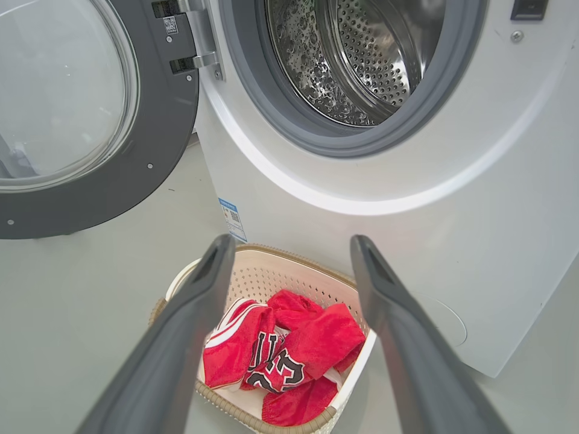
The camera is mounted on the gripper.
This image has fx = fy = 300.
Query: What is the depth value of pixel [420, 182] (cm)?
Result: 36.3 cm
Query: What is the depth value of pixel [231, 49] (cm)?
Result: 42.8 cm
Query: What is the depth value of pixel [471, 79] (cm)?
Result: 28.6 cm
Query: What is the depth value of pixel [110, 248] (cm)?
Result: 87.5 cm
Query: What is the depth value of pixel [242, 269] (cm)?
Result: 54.4 cm
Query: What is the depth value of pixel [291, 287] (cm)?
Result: 52.8 cm
